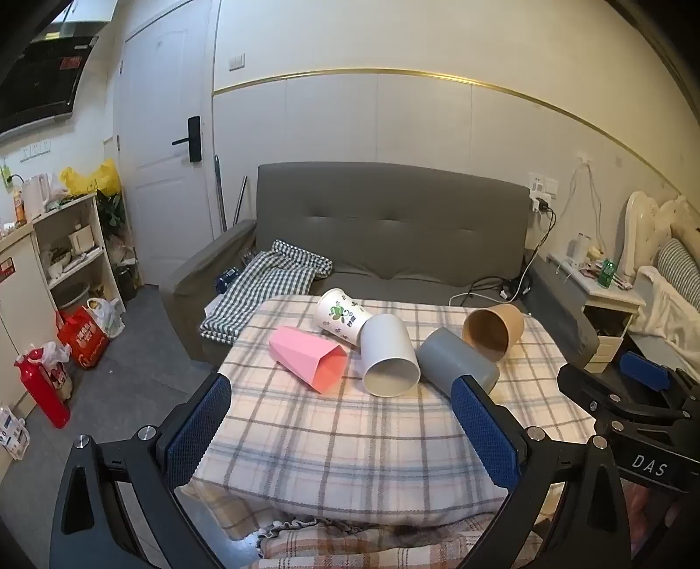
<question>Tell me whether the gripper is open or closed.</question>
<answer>The gripper is open.</answer>
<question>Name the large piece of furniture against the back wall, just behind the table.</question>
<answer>It is a grey sofa.</answer>
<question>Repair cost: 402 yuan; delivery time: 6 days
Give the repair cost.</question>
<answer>402 yuan</answer>
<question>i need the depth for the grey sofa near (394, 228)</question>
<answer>The grey sofa near (394, 228) sits about 100.6 centimetres away.</answer>
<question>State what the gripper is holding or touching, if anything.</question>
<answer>Nothing</answer>
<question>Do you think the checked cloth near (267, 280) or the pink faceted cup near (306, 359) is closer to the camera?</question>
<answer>The pink faceted cup is closer.</answer>
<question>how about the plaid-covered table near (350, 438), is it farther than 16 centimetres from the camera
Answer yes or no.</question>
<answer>Yes.</answer>
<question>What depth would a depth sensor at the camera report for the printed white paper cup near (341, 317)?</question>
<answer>Looks like 39.1 centimetres.</answer>
